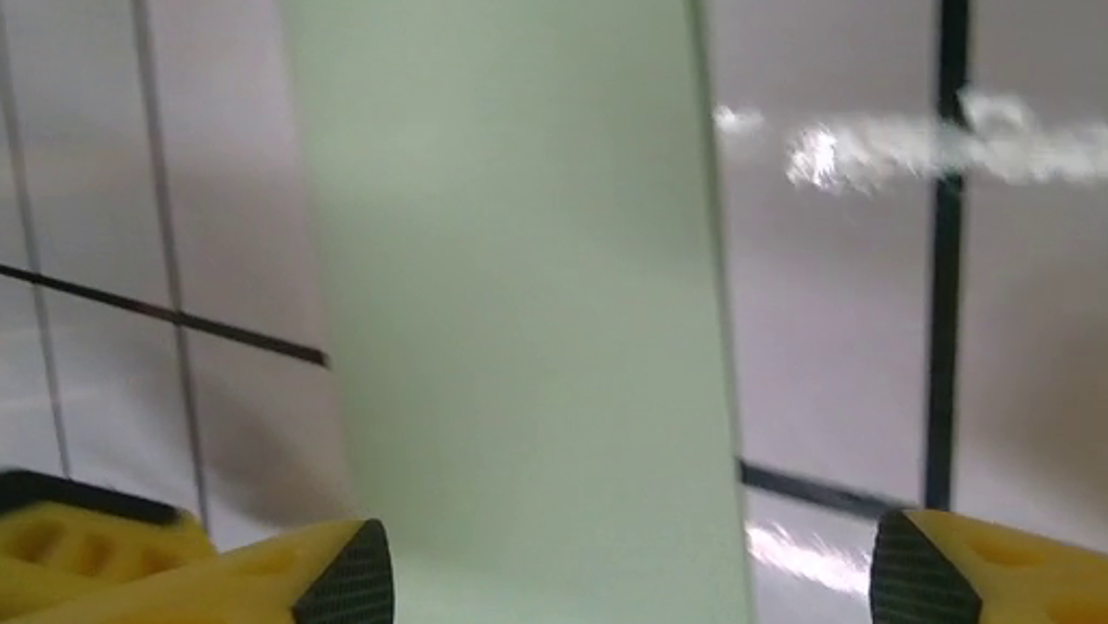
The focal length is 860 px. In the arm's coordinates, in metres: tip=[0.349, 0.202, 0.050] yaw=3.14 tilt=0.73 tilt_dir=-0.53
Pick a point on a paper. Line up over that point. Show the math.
Paper: pixel (504, 260)
Where the gripper would land: (785, 457)
Offset right in the image ≈ -0.053 m
Offset up in the image ≈ 0.025 m
Image right, in the arm's axes = (cos(yaw), sin(yaw)) = (cos(3.14), sin(3.14)) = (-1.000, 0.002)
Image up, in the arm's axes = (-sin(yaw), cos(yaw)) = (-0.002, -1.000)
Move = offset right * image right + offset up * image up = -0.053 * (-1.000, 0.002) + 0.025 * (-0.002, -1.000) = (0.053, -0.025) m
Goal = tip + move = (0.349, 0.202) + (0.053, -0.025) = (0.402, 0.177) m
Distance to move = sqrt(0.053^2 + (-0.025)^2) = 0.059 m
Lined up already (within 0.02 m)? 0.059 >= 0.02, so no
